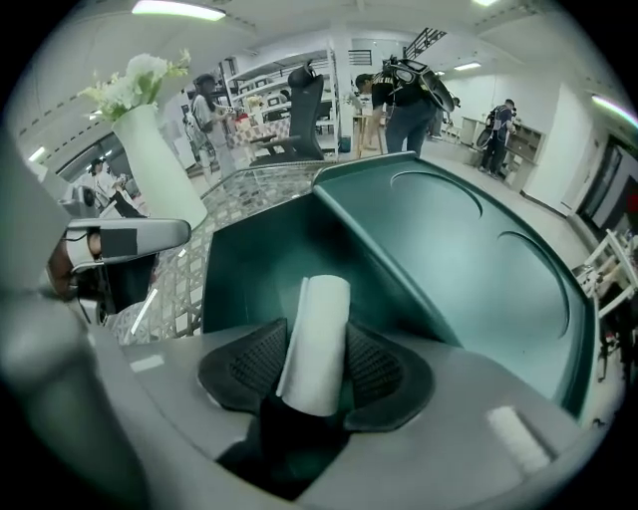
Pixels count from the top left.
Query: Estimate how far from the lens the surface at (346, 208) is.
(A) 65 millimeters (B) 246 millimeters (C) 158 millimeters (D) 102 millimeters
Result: (D)
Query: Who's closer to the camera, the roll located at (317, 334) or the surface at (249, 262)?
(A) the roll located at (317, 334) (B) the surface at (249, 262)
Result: (A)
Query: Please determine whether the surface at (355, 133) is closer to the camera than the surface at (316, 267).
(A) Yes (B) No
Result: (B)
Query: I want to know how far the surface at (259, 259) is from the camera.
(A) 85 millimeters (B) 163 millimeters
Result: (B)
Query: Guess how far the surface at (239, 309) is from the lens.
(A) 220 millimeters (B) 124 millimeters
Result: (B)
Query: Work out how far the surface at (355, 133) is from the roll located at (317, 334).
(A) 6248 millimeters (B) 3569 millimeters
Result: (B)
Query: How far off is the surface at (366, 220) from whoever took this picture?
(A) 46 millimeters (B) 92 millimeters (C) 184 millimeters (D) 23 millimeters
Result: (B)
